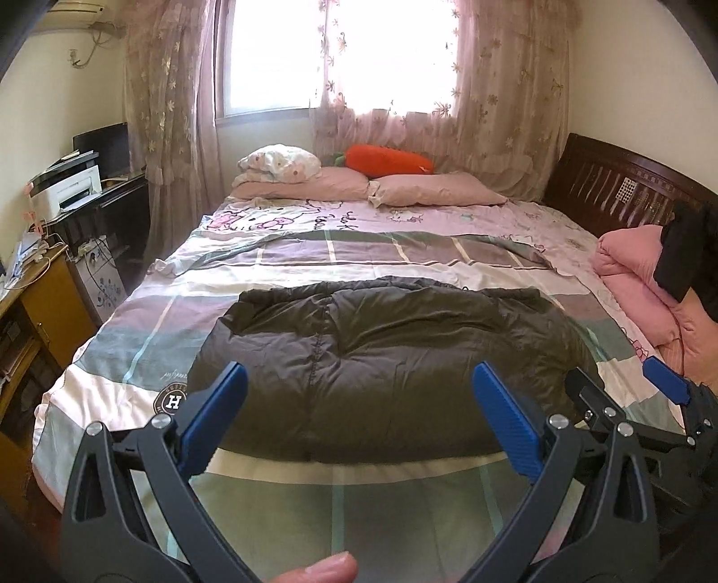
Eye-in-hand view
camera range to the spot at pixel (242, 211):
41.1 inches.
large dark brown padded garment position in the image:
(386, 359)
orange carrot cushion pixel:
(386, 159)
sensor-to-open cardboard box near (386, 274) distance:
Not in this picture.
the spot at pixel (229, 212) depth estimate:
41.4 inches.
